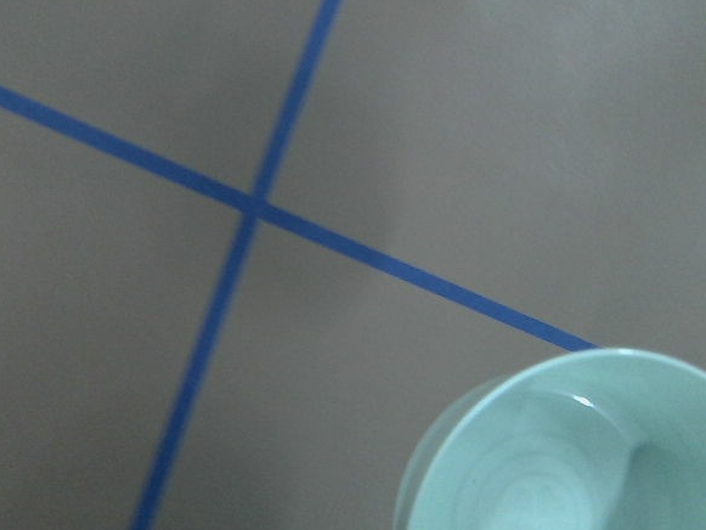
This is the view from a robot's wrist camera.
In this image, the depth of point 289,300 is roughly 350 millimetres.
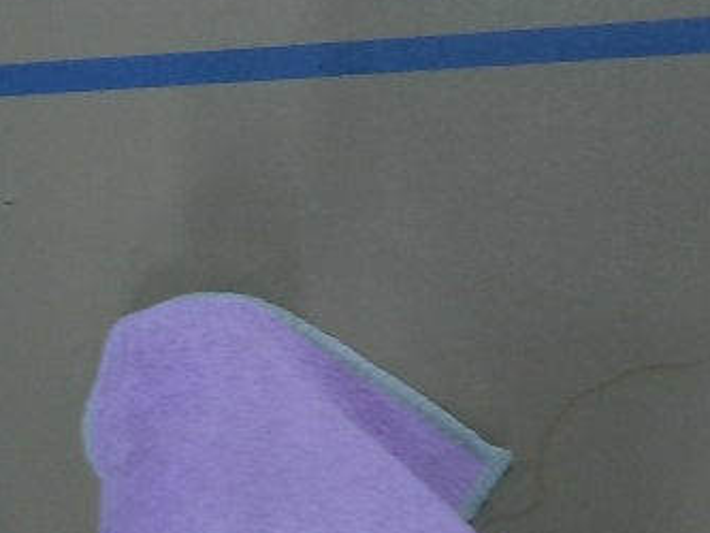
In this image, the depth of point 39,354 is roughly 316 millimetres.
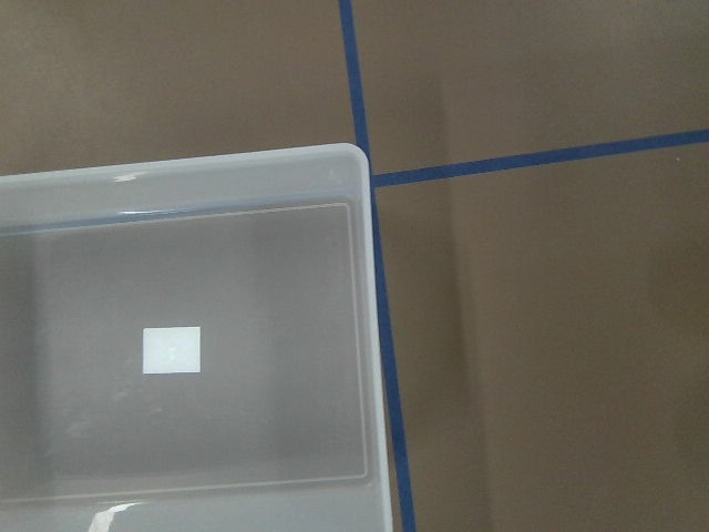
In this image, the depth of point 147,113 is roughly 417 millimetres.
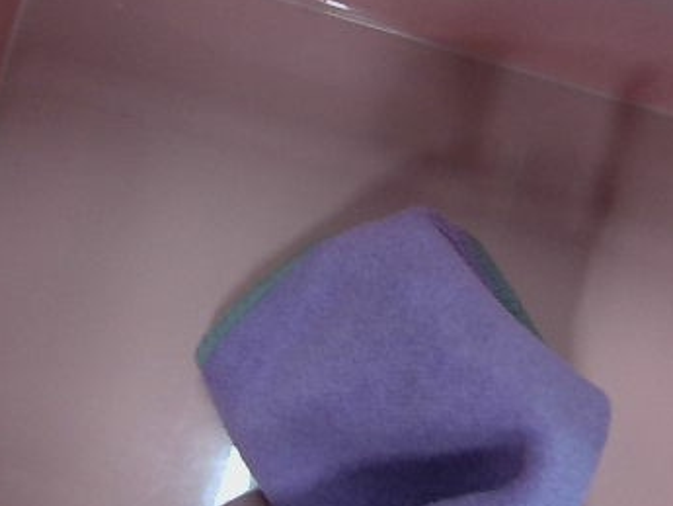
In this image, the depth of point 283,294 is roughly 278 millimetres.
